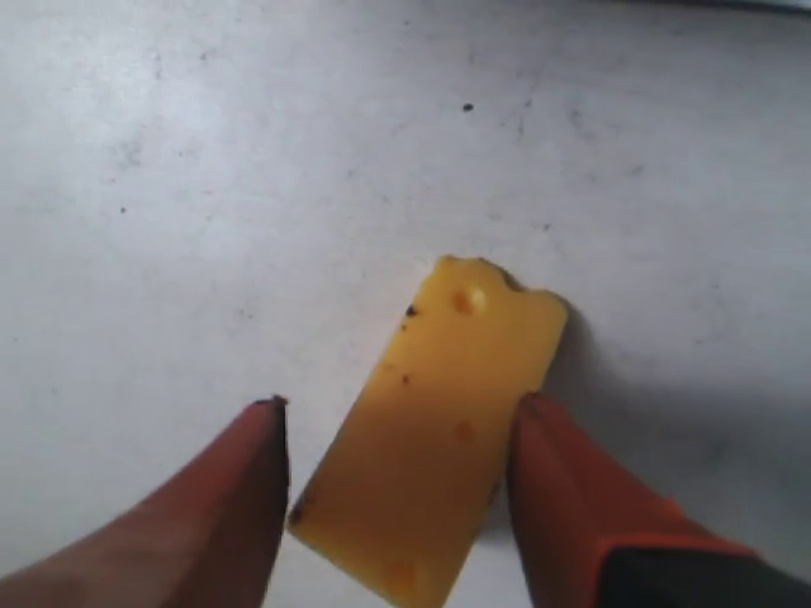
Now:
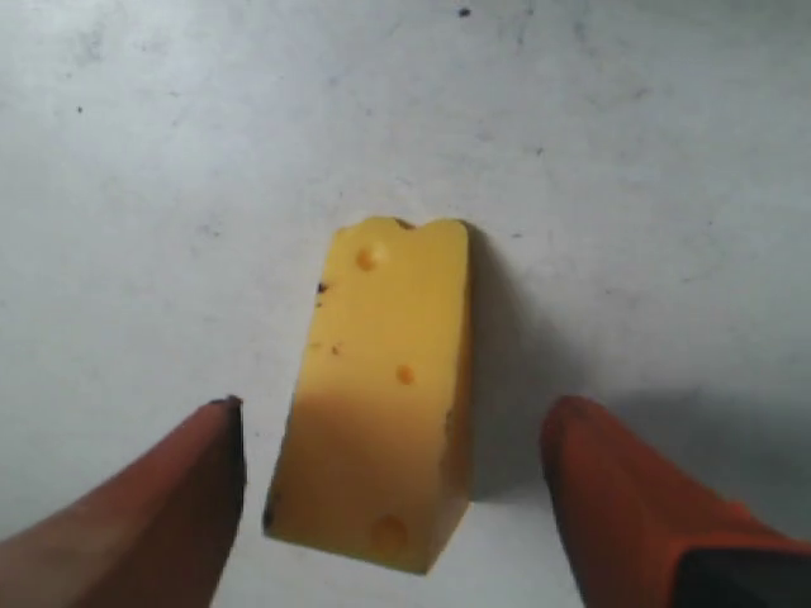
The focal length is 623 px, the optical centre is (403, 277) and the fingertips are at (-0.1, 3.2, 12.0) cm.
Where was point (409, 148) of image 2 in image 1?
[425, 229]
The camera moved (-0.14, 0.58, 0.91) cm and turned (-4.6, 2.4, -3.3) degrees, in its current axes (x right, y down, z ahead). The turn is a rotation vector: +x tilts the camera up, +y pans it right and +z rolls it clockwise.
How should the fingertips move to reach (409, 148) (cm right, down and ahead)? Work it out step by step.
Same point in image 1: (425, 229)
Lens distortion: small
Corrected for the turn = (425, 229) rotated by (4.6, -2.4, 3.3) degrees = (403, 179)
Parallax in y = 179 − 148 = 31 px
Pixels from centre = 179 − 277 = -98 px
Depth = (focal length × move down − pixels from centre × move ahead) / parallax = (623 × 0.58 − (-98) × 0.91) / 31 = (361.34 − (-89.18)) / 31 = 450.52 / 31 = 14.5 cm
Right of the camera = (x − centre x) × depth / focal length = (409 − 403) × 14.5 / 623 = 0.1 cm
Down from the camera = (y − centre y) × depth / focal length = (148 − 277) × 14.5 / 623 = -3.0 cm
From the fingertips = (right, down, depth) − fingertips = (0.1, -3.0, 14.5) − (-0.1, 3.2, 12.0) = (0.2, -6.2, 2.5) cm
If I closed now, would that point be between the fingertips? no
